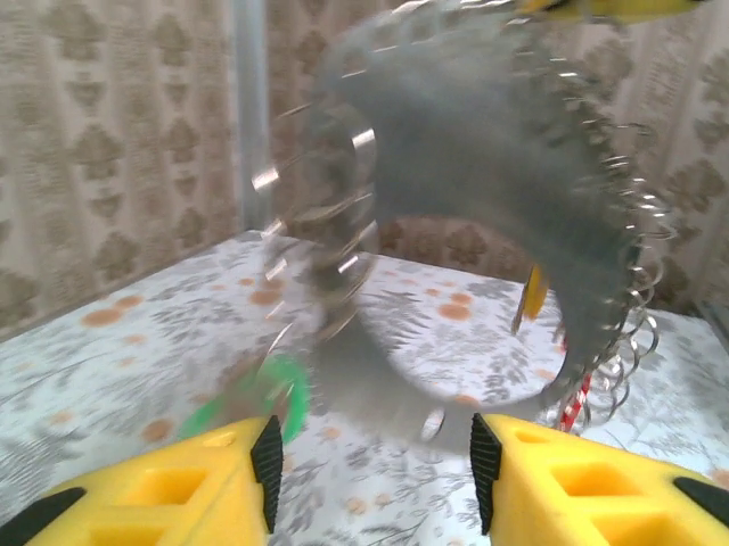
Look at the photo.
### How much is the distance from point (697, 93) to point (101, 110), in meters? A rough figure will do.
approximately 0.73 meters

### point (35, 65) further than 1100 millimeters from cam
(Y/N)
N

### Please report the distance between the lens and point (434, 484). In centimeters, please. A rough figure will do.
approximately 32 centimeters

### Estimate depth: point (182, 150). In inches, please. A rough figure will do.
approximately 26 inches

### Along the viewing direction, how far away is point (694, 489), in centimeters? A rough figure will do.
approximately 6 centimeters

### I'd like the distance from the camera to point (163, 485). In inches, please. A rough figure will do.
approximately 3 inches

